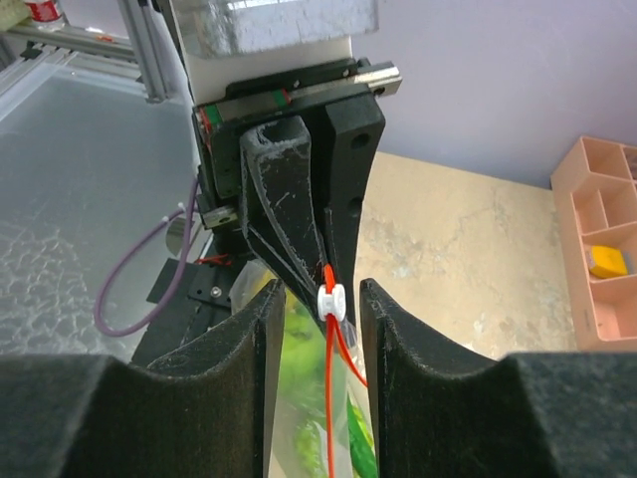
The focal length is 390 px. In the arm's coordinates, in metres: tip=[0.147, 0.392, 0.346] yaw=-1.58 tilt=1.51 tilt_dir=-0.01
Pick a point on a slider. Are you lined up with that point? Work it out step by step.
Slider: pixel (329, 303)
Where the gripper would land, going straight down: (318, 309)
Gap right in the image ≈ 0.005 m
Gap up in the image ≈ 0.002 m
Image right, in the arm's axes = (cos(yaw), sin(yaw)) = (cos(-1.58), sin(-1.58)) = (-0.009, -1.000)
Image up, in the arm's axes = (-sin(yaw), cos(yaw)) = (1.000, -0.009)
Move = gap right · image right + gap up · image up = 0.005 · (-0.009, -1.000) + 0.002 · (1.000, -0.009) = (0.002, -0.005) m
Goal = tip + move = (0.147, 0.392) + (0.002, -0.005) = (0.149, 0.387) m
Distance to move = √(0.002² + (-0.005)²) = 0.005 m
Lined up (within 0.02 m)? 0.005 < 0.02, so yes
